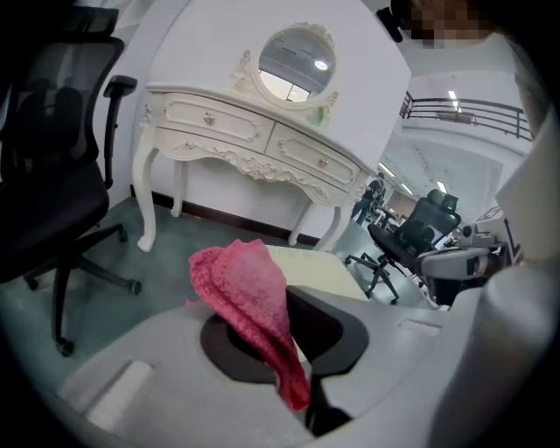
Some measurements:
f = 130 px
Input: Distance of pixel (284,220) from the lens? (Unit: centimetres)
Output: It's roughly 109.5 centimetres from the lens.
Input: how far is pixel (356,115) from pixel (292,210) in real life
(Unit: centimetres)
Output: Straight line: 88.8 centimetres.
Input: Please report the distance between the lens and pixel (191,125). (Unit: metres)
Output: Looks like 0.320 metres.
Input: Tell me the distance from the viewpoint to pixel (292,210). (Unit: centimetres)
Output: 105.9 centimetres.
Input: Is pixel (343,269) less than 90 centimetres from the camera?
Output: yes
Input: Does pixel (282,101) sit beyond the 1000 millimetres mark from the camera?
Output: no
